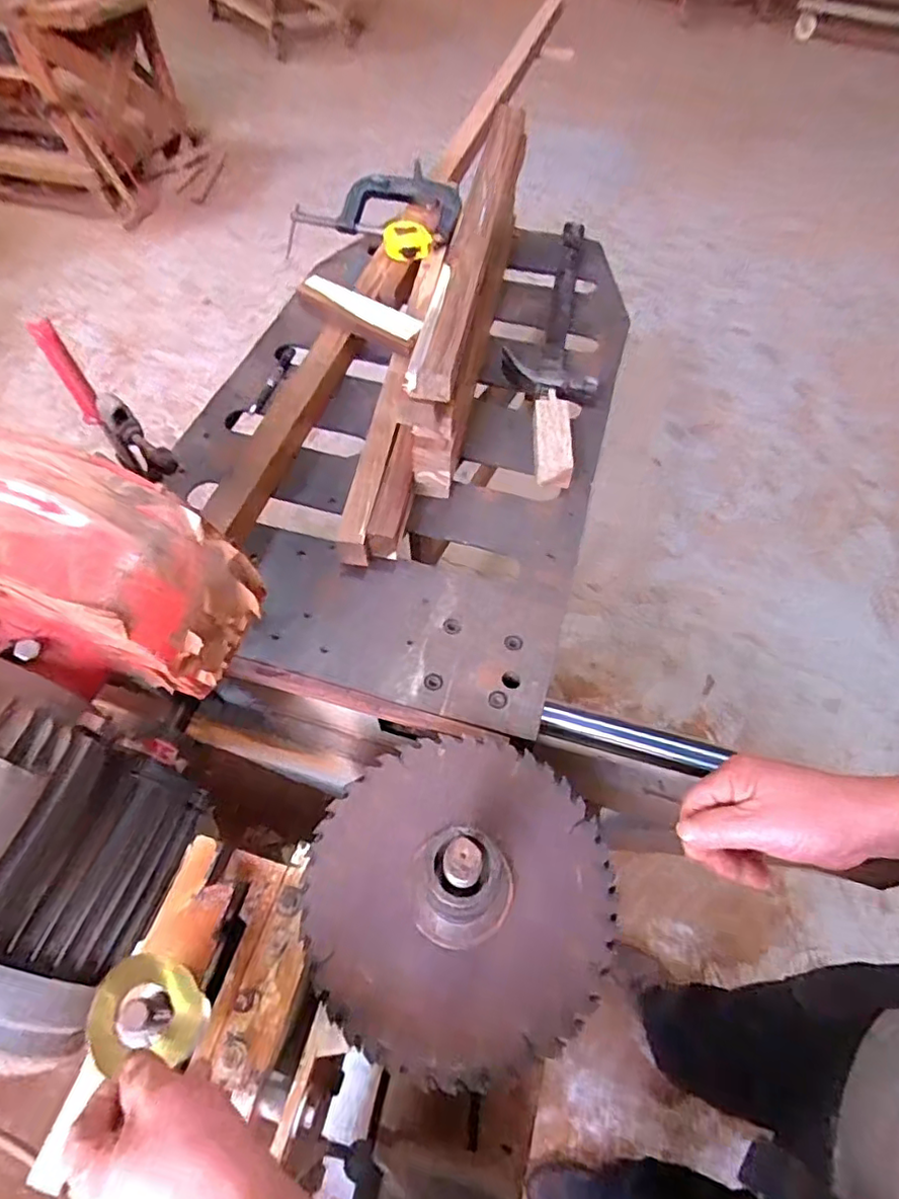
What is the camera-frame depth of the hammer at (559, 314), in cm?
87.0
